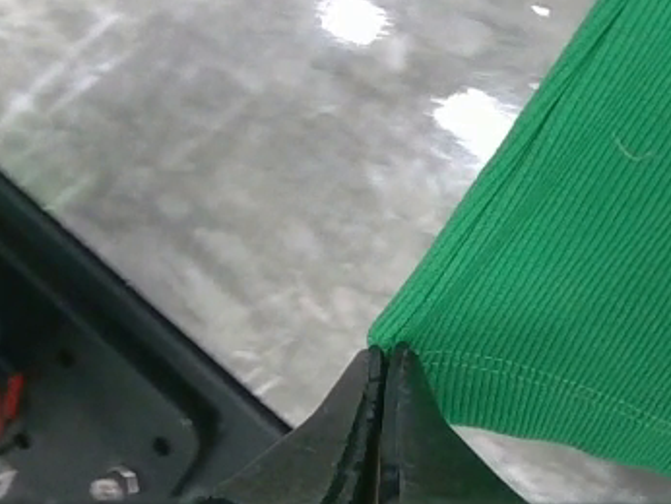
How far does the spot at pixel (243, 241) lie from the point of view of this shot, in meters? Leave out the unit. 0.213
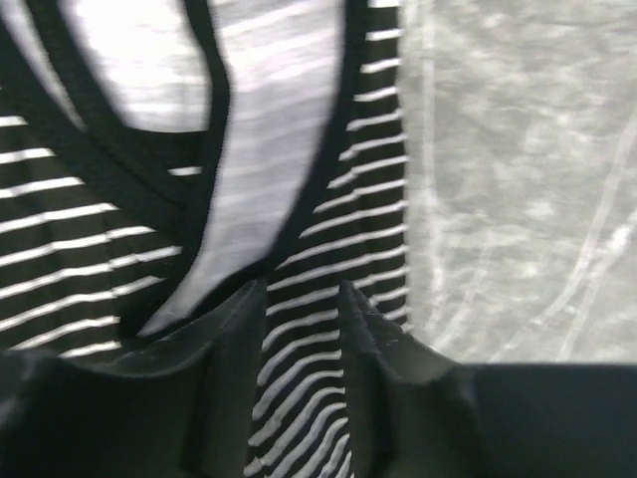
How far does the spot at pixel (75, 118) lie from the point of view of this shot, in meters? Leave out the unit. 0.121
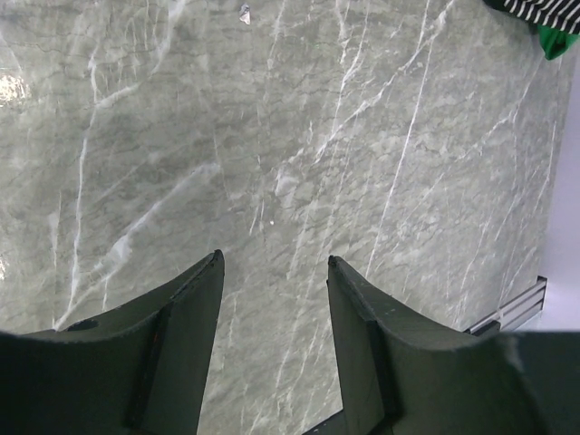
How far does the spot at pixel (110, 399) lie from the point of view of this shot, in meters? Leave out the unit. 0.062
